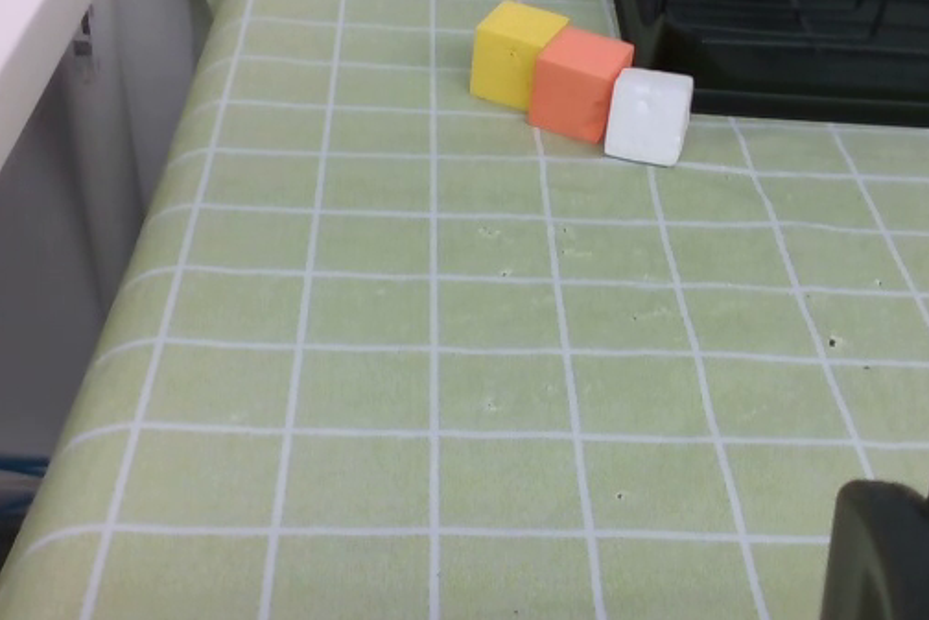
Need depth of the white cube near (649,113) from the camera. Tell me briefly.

The depth of the white cube near (649,113) is 49.0 cm.

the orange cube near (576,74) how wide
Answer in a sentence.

The true width of the orange cube near (576,74) is 3.6 cm.

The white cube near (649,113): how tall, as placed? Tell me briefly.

The white cube near (649,113) stands 3.7 cm high.

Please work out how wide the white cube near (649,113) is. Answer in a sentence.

A grasp on the white cube near (649,113) requires a jaw opening of about 3.4 cm.

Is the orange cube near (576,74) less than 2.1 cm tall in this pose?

No.

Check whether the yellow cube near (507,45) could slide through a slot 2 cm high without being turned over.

No.

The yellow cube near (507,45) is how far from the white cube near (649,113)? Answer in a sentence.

The Euclidean distance from the white cube near (649,113) to the yellow cube near (507,45) measures 7.6 cm.

